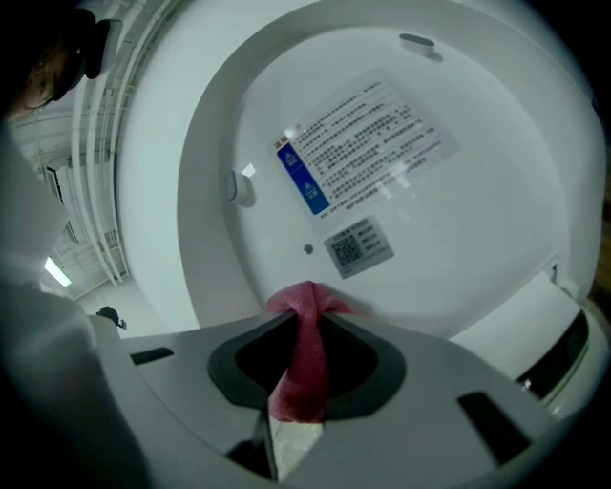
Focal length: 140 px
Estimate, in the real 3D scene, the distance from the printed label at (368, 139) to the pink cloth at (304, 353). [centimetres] 18 cm
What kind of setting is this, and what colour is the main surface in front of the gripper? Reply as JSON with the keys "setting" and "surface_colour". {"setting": "indoors", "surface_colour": "white"}
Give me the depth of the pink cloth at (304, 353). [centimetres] 9 cm
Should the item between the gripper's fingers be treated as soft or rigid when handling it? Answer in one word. Soft
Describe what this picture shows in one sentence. A gripper holds a pinkish-red cloth against a white, rounded surface that has a large printed label and a smaller label with a QR code.
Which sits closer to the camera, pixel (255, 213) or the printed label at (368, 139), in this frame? the printed label at (368, 139)
